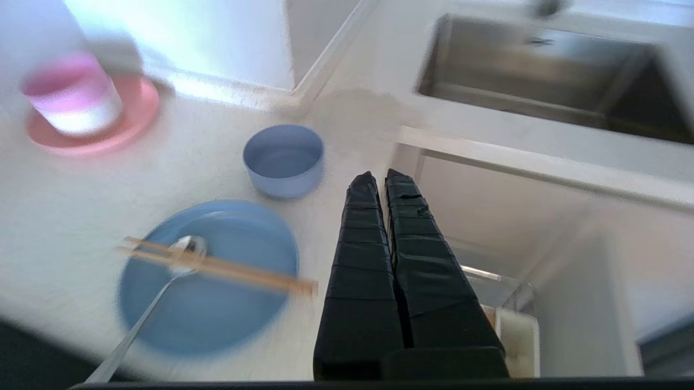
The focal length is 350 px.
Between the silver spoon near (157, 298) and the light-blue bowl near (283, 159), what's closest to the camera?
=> The silver spoon.
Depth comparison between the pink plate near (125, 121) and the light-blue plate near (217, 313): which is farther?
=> The pink plate.
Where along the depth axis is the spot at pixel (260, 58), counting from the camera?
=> 54.2 centimeters.
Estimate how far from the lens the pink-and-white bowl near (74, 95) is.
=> 52.3 centimeters.
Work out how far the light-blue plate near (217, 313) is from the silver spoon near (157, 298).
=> 7.4 centimeters.
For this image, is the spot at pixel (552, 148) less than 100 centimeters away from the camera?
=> Yes.
